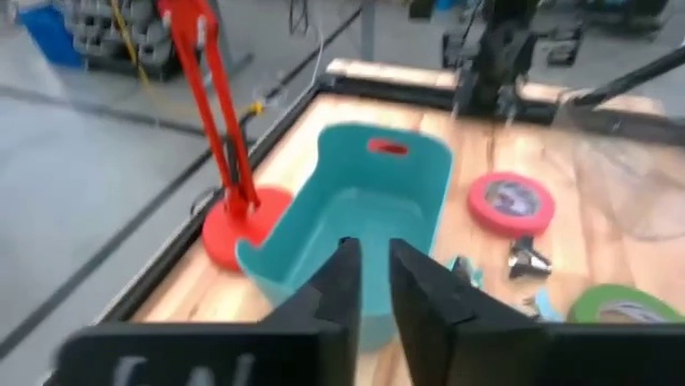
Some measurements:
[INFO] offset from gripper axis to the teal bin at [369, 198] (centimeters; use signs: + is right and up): (2.6, -13.4)
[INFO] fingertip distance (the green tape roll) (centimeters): 41.2
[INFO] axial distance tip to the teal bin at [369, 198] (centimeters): 41.5
